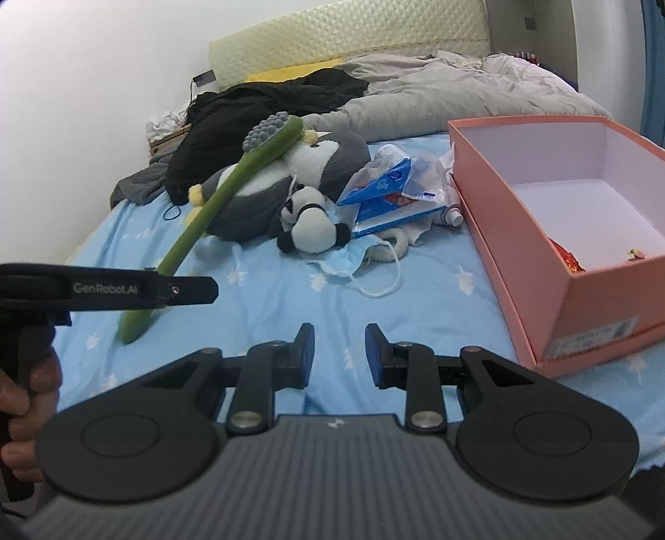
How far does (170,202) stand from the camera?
2.337 ft

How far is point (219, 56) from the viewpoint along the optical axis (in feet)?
5.380

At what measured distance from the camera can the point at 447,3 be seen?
1331mm

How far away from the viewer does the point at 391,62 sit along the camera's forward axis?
989 millimetres

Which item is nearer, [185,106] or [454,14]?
[454,14]

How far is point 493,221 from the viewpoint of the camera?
0.269 meters

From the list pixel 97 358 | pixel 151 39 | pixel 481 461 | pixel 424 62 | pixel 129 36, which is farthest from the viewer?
pixel 151 39

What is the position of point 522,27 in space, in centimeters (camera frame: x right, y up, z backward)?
(123.8, 154.6, -134.0)

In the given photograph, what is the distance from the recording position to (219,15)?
150.3 cm

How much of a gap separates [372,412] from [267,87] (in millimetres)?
767

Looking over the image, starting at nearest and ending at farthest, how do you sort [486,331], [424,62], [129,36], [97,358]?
[486,331], [97,358], [424,62], [129,36]

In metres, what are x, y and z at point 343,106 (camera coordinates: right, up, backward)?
(0.014, 0.368, -0.689)

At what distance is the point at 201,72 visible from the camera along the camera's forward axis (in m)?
1.752

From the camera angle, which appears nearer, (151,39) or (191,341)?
(191,341)

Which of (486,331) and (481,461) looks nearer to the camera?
(481,461)

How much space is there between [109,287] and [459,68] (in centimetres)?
131.0

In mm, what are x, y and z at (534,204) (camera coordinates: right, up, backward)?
(292, 80, -386)

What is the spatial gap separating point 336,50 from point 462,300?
73.82 inches

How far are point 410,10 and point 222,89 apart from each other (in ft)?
4.400

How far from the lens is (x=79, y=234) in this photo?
1.147 meters

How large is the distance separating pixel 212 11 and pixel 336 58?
3.207ft

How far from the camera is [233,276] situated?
418mm

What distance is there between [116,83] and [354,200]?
6.282 feet
